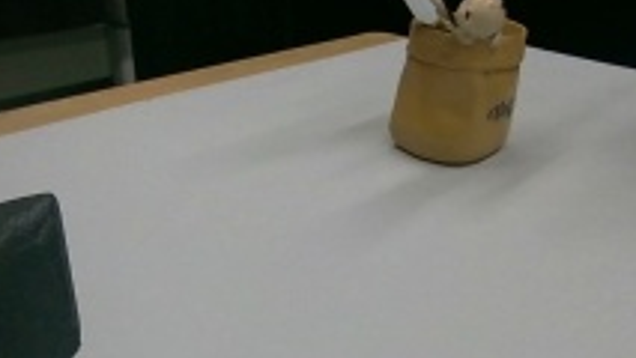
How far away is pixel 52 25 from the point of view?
188.8 cm

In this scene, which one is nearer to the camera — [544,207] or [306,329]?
[306,329]

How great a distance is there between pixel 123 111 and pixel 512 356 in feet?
1.113

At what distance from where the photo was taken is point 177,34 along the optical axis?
196.9 cm

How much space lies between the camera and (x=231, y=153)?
0.409 meters

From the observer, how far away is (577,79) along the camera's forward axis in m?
0.622

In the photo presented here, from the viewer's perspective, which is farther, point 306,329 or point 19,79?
point 19,79

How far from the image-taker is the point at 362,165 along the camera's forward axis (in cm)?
40.1

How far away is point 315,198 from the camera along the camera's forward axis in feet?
1.173

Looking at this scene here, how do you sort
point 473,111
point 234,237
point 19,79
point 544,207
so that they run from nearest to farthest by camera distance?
point 234,237, point 544,207, point 473,111, point 19,79

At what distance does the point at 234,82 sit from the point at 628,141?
31.4cm

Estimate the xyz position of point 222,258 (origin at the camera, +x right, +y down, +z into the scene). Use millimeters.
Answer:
(-44, 37, 298)

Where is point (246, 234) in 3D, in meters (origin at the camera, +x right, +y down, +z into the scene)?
(-0.035, 0.028, 0.318)

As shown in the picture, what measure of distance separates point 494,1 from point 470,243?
0.140 m

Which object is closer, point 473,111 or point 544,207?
point 544,207

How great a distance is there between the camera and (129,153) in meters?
0.406

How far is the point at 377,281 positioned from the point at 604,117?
31.9 cm

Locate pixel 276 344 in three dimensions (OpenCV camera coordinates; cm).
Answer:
(-1.6, 6.3, 24.2)

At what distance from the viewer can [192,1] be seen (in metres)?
1.946

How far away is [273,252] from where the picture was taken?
303mm

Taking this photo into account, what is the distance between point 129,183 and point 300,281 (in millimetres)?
135

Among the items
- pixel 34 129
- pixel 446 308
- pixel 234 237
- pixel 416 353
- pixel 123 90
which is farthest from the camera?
pixel 123 90

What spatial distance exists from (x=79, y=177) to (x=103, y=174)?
0.51 inches
